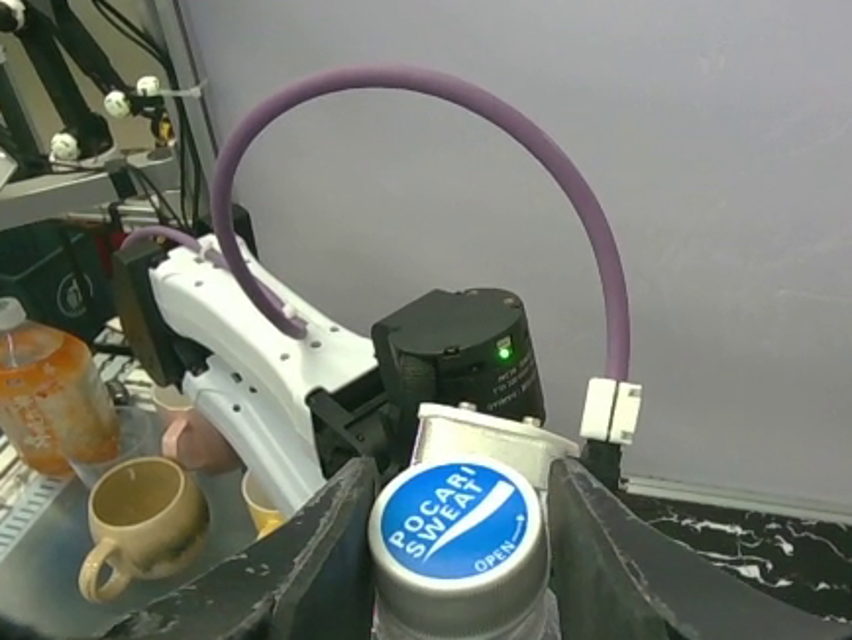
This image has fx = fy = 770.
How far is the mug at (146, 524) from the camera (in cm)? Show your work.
True size: about 10.9 cm
Opposite edges: (140, 578), (155, 457)
Size in pixels = sqrt((155 - 140)^2 + (578 - 457)^2) = 122 px
Depth = focal length * true size / size in pixels = 770 * 10.9 / 122 = 68.8 cm
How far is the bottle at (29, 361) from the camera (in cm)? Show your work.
True size: about 16.7 cm
Opposite edges: (3, 299), (69, 452)
Size in pixels = sqrt((69 - 3)^2 + (452 - 299)^2) = 167 px
Depth = focal length * true size / size in pixels = 770 * 16.7 / 167 = 77.0 cm
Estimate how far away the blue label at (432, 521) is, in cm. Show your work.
True size: about 2.4 cm
Opposite edges: (381, 521), (527, 521)
Size in pixels = 527 - 381 = 146 px
Depth = focal length * true size / size in pixels = 770 * 2.4 / 146 = 12.7 cm
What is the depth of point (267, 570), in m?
0.090
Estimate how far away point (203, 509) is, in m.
0.717
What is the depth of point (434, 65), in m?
0.627
